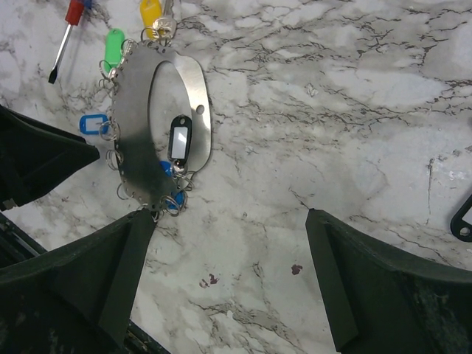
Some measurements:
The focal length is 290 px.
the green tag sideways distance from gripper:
12.8 centimeters left.
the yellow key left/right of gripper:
Left.
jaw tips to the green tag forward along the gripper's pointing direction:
24.2 centimeters.
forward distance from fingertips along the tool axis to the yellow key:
23.8 centimeters.
